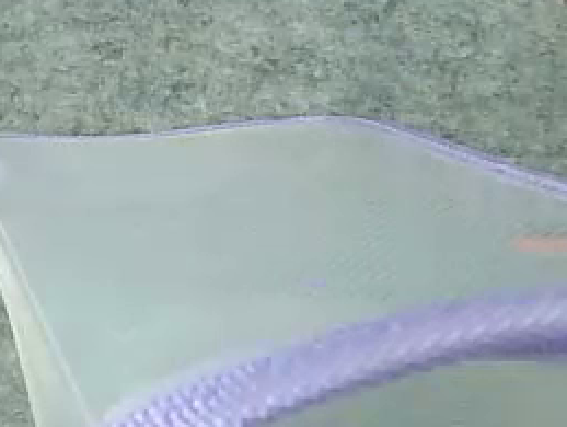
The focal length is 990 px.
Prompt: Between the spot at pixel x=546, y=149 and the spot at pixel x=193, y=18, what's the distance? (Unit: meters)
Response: It comes to 0.123m.

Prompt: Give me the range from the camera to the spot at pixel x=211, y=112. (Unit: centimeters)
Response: Maybe 32.9cm.

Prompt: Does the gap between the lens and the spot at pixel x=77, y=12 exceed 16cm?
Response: yes

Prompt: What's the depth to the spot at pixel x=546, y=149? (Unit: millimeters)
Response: It's about 333mm away.

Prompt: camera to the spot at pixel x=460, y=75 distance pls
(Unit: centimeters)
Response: Its depth is about 34.3cm.

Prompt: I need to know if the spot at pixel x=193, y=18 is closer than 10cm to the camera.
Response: no

